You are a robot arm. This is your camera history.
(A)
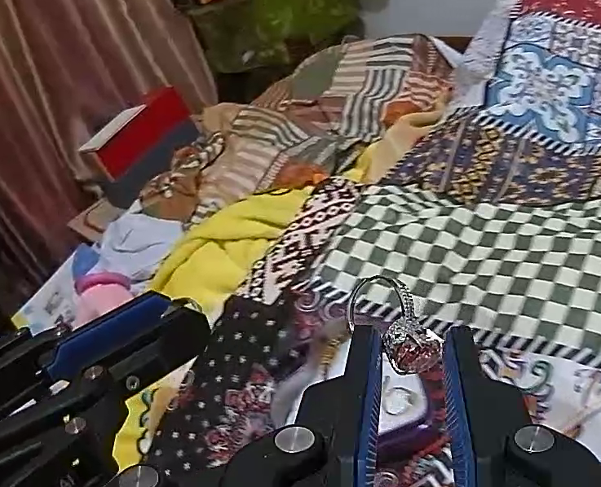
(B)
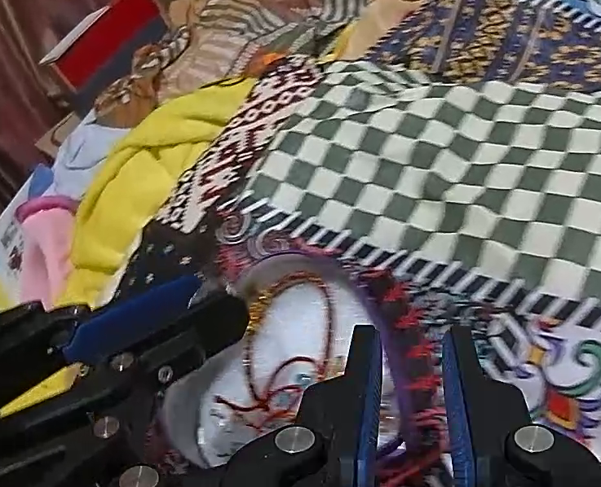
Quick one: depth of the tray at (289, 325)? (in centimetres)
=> 20.9
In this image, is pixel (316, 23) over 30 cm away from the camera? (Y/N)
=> Y
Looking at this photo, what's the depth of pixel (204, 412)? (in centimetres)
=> 19.9
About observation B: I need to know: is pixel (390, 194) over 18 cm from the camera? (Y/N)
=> Y
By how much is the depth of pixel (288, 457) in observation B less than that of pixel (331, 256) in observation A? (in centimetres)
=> 32.1
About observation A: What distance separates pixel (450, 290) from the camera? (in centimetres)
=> 34.1
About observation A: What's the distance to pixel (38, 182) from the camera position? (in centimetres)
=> 154.7
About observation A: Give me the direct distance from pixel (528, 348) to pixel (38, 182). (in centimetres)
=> 166.1
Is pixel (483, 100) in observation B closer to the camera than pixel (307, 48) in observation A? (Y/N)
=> Y
